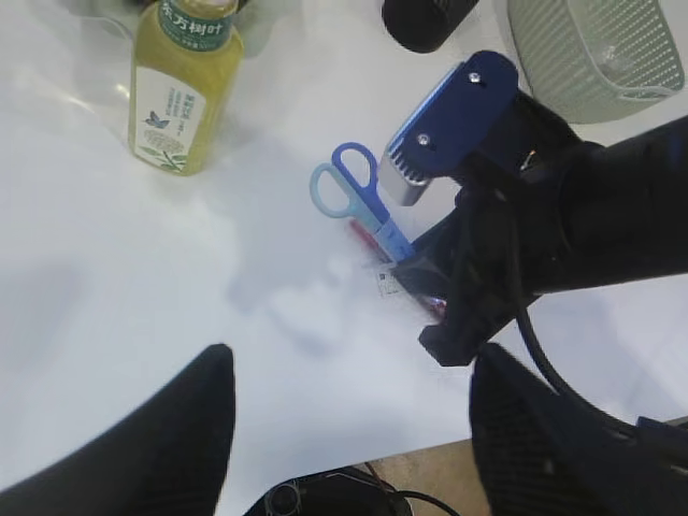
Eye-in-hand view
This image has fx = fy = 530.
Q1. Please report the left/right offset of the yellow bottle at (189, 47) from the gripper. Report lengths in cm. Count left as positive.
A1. 9.3

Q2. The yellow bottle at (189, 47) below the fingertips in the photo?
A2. no

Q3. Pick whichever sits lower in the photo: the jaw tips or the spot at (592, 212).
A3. the jaw tips

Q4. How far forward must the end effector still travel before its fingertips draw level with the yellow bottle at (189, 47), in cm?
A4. 22.2

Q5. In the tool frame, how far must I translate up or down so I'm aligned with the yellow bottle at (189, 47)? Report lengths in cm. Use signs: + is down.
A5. -6.6

